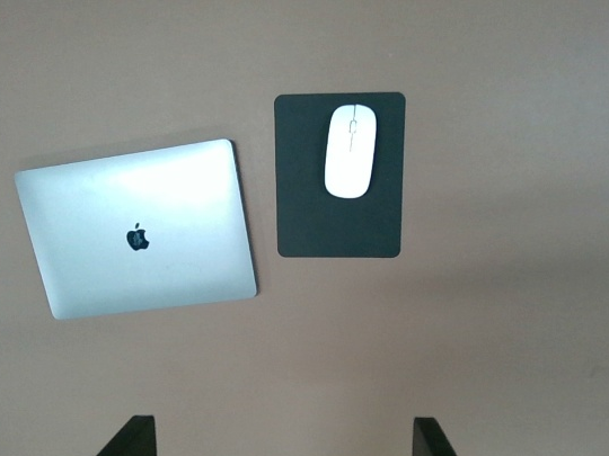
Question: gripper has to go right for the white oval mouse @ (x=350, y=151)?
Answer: yes

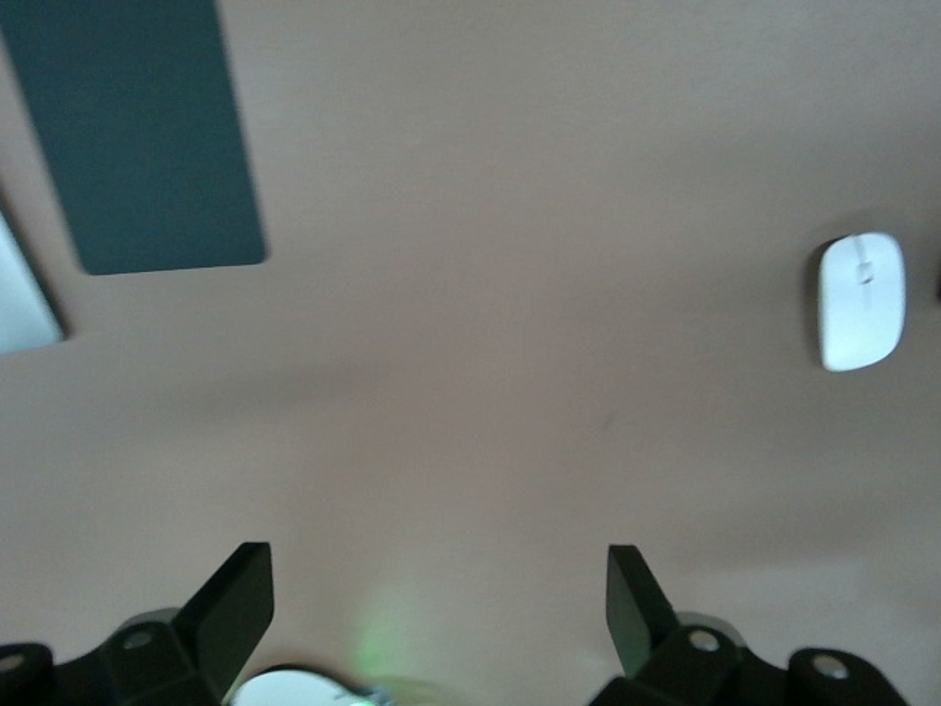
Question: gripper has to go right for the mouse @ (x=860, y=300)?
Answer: yes

